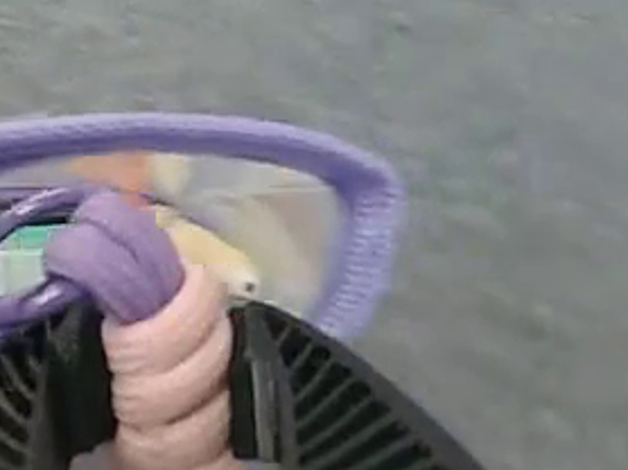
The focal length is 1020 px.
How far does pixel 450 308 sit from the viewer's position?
362 mm

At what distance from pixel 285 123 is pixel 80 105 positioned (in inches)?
3.18

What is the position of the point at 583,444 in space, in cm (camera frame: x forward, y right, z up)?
(34.1, 8.6, -6.6)

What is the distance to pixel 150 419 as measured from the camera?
0.115 m

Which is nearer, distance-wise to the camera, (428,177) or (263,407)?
(263,407)

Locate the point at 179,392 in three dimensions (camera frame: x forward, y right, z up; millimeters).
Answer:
(113, -15, -17)

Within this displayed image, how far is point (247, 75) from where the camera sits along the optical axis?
1.359 feet

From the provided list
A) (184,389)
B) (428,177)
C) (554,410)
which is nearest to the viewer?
(184,389)

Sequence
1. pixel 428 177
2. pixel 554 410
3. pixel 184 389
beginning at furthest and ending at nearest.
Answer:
pixel 428 177, pixel 554 410, pixel 184 389

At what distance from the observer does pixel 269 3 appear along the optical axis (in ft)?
1.474

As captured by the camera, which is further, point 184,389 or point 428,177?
point 428,177

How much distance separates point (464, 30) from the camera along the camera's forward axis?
0.472m

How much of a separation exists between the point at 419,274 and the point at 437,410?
5.4cm

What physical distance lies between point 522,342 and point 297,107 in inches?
4.99

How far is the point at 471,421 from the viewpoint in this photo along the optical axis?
334mm

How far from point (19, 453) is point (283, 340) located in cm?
3.4

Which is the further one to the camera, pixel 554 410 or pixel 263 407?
pixel 554 410

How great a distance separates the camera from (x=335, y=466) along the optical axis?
99 mm

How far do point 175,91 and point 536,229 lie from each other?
15.0cm

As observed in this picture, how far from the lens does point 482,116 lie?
0.434 m

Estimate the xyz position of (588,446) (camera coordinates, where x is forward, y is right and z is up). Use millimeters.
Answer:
(341, 87, -66)

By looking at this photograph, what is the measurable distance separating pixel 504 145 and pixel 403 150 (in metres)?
0.046

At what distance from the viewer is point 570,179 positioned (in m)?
0.422
